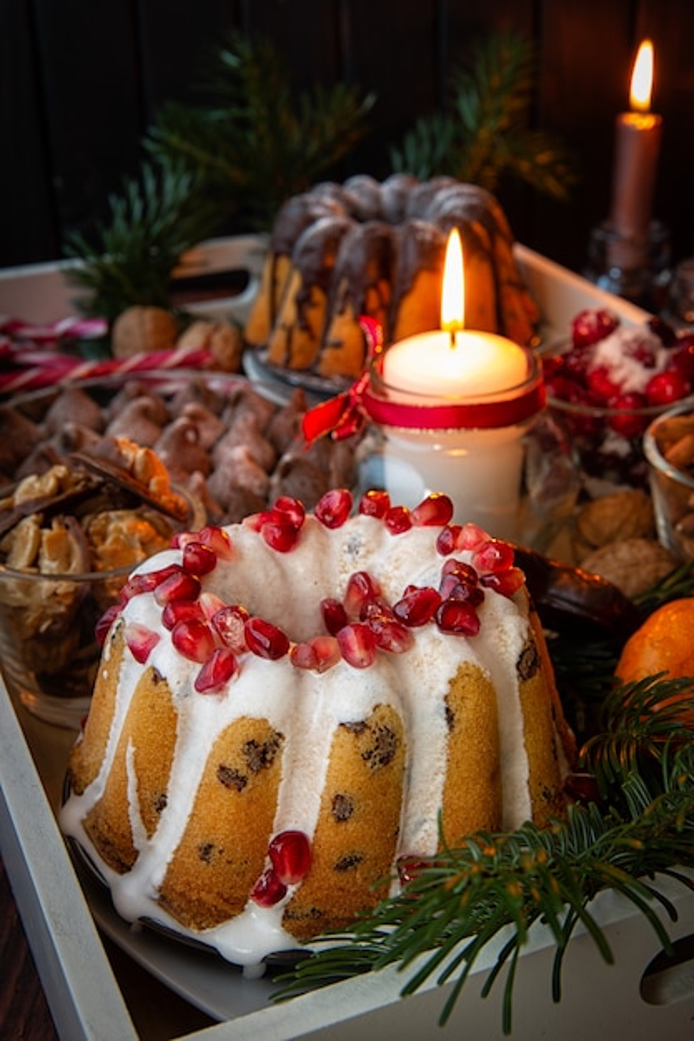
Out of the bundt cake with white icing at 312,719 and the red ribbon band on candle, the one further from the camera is the red ribbon band on candle.
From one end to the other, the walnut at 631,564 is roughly four centimetres.
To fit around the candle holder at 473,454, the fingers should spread seven centimetres.
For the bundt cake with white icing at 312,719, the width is sixteen centimetres.
